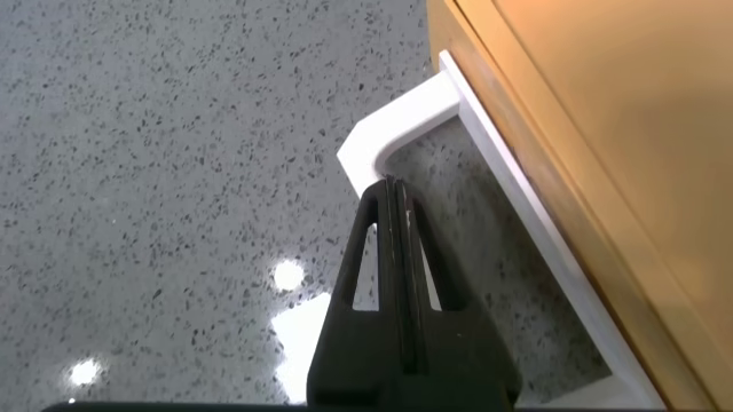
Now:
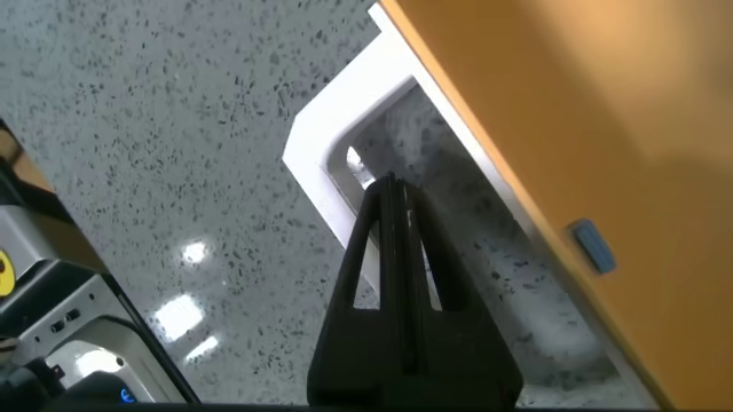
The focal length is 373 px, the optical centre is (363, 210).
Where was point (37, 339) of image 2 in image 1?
out of view
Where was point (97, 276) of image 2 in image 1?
out of view
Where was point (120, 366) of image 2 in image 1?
out of view
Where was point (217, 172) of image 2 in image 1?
[92, 301]
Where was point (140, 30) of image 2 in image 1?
[61, 190]
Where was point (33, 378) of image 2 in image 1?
out of view
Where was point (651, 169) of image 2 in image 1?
hidden
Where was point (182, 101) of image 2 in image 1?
[79, 244]
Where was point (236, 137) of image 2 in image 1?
[114, 277]
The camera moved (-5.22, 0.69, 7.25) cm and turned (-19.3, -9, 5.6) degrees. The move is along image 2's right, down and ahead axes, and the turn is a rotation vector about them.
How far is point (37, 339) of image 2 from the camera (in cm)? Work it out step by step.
Same point in image 1: out of view, so can't triangulate
Depth by eye ≈ 34.7 cm
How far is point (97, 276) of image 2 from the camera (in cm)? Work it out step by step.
Same point in image 1: out of view, so can't triangulate
Depth by eye ≈ 30.9 cm
